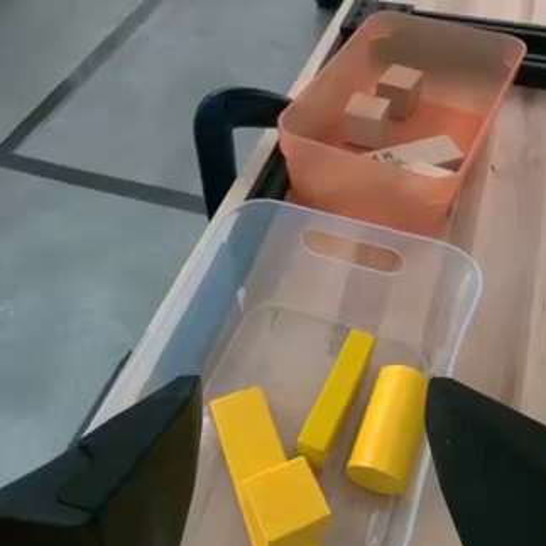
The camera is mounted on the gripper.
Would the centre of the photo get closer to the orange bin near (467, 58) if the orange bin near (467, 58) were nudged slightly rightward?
No.
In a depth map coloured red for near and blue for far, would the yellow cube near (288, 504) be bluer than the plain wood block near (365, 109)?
No.
